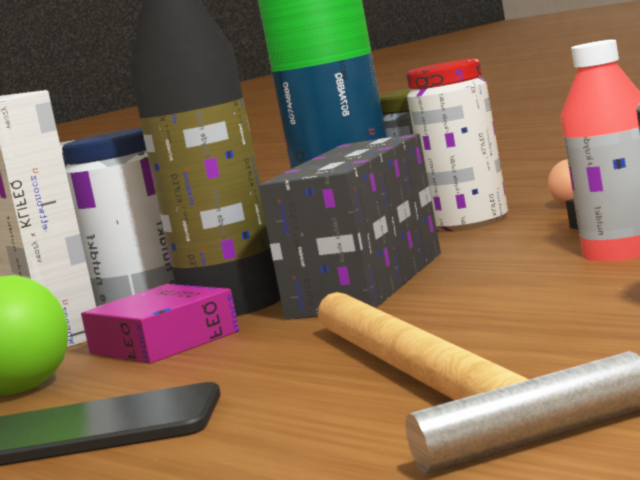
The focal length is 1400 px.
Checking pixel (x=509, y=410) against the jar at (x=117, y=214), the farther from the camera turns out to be the jar at (x=117, y=214).
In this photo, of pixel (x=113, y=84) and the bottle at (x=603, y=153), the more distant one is pixel (x=113, y=84).
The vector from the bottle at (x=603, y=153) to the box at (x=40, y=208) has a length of 39.2 centimeters.
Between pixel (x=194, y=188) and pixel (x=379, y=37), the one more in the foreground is pixel (x=194, y=188).
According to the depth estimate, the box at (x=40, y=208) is 98.6 centimeters from the camera.
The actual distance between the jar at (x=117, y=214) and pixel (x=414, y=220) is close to 22.1 centimeters.
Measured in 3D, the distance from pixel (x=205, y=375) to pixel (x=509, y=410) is 28.5 centimeters.
